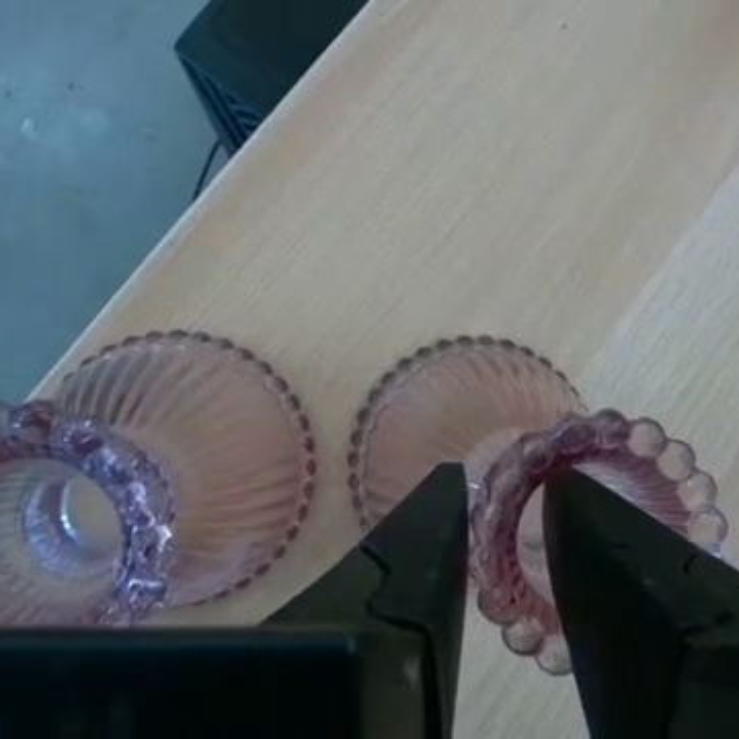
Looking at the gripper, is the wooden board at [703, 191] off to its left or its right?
Right.
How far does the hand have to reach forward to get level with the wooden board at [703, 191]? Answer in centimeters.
Around 10.5 cm.
